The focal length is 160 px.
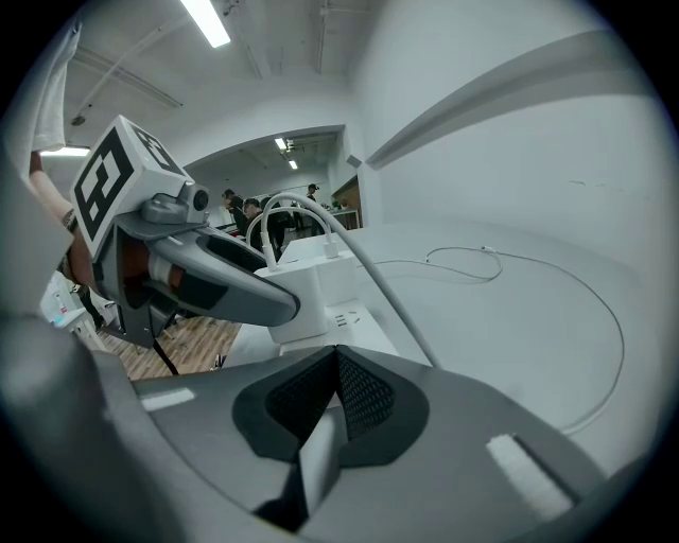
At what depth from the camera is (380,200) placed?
2.315 meters

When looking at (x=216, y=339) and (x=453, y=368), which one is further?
(x=216, y=339)

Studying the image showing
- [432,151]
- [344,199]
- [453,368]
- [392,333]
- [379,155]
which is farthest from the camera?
[344,199]

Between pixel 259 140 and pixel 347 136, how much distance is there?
1.372 m

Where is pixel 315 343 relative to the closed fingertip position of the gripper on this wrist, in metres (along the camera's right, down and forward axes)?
(-0.013, 0.011, 0.021)

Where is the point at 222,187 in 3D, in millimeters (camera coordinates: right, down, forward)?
(-3561, -2466, 3894)

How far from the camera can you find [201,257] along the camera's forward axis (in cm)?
7.6

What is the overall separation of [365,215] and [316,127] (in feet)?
5.273

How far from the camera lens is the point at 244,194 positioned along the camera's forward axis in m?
4.229

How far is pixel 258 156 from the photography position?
385.6 cm

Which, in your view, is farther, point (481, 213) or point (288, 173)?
point (288, 173)

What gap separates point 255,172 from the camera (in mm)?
4053

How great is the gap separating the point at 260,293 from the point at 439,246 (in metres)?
0.456

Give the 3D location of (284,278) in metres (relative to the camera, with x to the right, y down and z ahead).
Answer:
(-0.040, 0.007, 0.112)

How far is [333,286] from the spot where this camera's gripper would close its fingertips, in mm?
69

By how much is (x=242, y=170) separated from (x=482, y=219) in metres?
5.603

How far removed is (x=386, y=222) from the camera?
2.239 metres

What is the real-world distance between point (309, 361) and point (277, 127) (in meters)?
2.913

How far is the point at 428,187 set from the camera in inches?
46.98

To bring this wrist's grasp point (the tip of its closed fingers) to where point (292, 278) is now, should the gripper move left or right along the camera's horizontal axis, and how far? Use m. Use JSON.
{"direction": "left", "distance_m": 0.027}

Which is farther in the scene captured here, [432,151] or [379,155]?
[379,155]

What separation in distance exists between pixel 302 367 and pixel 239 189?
222.08 inches

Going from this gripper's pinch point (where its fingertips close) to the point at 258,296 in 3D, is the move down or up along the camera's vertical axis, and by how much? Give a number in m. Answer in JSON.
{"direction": "up", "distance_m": 0.036}

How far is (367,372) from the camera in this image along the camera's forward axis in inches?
2.77

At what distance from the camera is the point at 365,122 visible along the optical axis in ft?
5.600

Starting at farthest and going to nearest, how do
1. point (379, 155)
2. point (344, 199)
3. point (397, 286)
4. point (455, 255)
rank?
point (344, 199), point (379, 155), point (455, 255), point (397, 286)

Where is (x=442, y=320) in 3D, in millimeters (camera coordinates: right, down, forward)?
(122, 62, 163)
